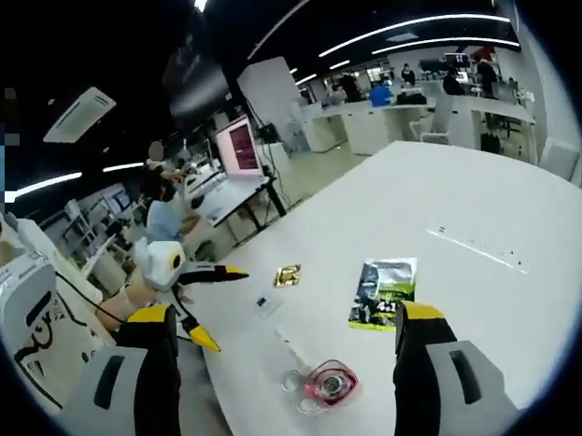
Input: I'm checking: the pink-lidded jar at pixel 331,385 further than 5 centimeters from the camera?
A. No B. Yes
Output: B
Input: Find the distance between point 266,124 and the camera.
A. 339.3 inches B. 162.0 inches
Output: B
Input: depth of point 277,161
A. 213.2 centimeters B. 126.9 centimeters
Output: A
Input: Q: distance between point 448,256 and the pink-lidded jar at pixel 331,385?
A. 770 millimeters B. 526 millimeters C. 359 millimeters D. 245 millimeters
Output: C
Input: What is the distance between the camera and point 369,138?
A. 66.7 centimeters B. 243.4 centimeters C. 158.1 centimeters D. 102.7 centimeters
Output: B
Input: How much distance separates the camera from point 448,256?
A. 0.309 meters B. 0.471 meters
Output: A
